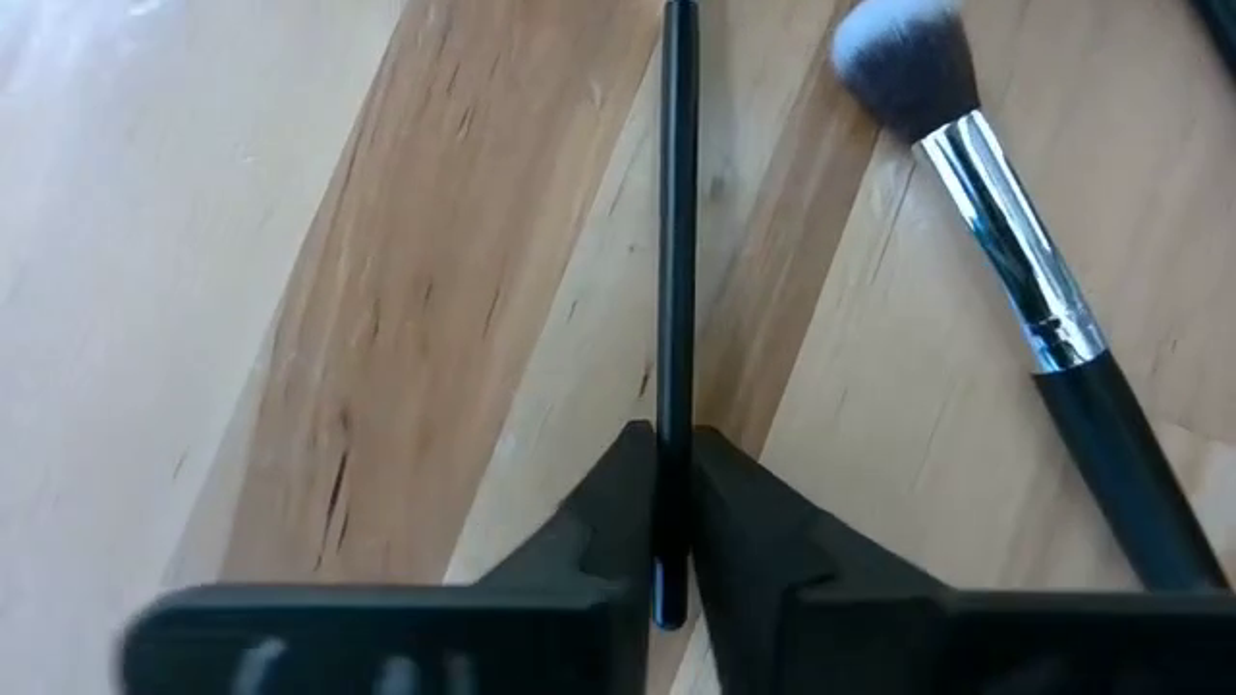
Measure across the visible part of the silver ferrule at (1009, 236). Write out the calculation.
Physical size ≈ 3.9 cm
Edges: (950, 124), (1077, 365)
Size in pixels = √((1077 - 950)² + (365 - 124)²) = 272 px
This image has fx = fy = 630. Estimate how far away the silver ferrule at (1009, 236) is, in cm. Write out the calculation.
Depth = focal length · physical size / size in pixels = 630 · 3.9 / 272 = 9.0 cm
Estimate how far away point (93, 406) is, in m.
0.092
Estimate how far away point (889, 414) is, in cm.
9.2
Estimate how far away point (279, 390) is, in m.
0.092
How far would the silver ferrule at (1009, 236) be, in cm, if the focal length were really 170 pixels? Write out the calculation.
Depth = focal length · physical size / size in pixels = 170 · 3.9 / 272 = 2.4 cm
